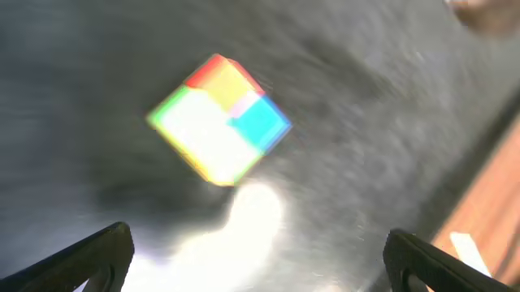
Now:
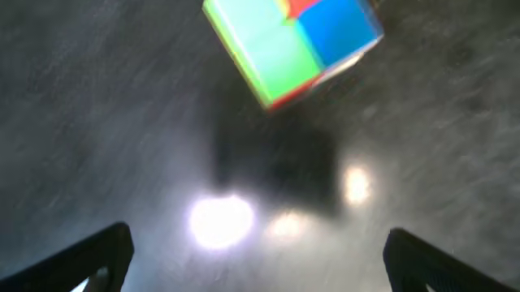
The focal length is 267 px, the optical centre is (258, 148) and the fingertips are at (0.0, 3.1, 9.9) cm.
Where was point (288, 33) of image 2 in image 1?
[233, 132]
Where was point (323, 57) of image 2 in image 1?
[258, 142]
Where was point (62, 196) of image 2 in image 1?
out of view
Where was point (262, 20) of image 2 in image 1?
[212, 127]
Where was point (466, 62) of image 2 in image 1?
[326, 114]
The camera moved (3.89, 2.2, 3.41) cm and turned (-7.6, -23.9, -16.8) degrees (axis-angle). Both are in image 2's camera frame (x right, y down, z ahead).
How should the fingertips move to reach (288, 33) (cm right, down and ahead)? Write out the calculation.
Match in image 1: (233, 132)
Lens distortion: small
Without the rotation = (233, 132) rotated by (7.6, 23.9, 16.8) degrees = (359, 104)
Parallax in x = 359 - 288 = 71 px
Pixels from centre = 359 - 258 = 101 px
Depth = (focal length × move right - pixels from centre × move ahead) / parallax = (267 × 3.89 - 101 × 3.41) / 71 = (1038.63 - 344.41) / 71 = 694.22 / 71 = 9.8 cm
Right of the camera = (x - centre x) × depth / focal length = (288 - 258) × 9.8 / 267 = 1.1 cm
Down from the camera = (y - centre y) × depth / focal length = (33 - 148) × 9.8 / 267 = -4.2 cm
From the fingertips = (right, down, depth) - fingertips = (1.1, -4.2, 9.8) - (0.0, 3.1, 9.9) = (1.1, -7.3, -0.1) cm
Between the fingers? no
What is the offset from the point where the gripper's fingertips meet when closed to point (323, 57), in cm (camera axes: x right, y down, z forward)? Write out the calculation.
Match in image 1: (258, 142)
Lens distortion: small
Without the rotation = (258, 142) rotated by (7.6, 23.9, 16.8) degrees = (383, 122)
Parallax in y = 122 - 57 = 65 px
Pixels from centre = 122 - 148 = -26 px
Depth = (focal length × move down - pixels from centre × move ahead) / parallax = (267 × 2.2 - (-26) × 3.41) / 65 = (587.4 - (-88.66)) / 65 = 676.06 / 65 = 10.4 cm
Right of the camera = (x - centre x) × depth / focal length = (323 - 258) × 10.4 / 267 = 2.5 cm
Down from the camera = (y - centre y) × depth / focal length = (57 - 148) × 10.4 / 267 = -3.5 cm
From the fingertips = (right, down, depth) - fingertips = (2.5, -3.5, 10.4) - (0.0, 3.1, 9.9) = (2.5, -6.6, 0.5) cm
Between the fingers? no
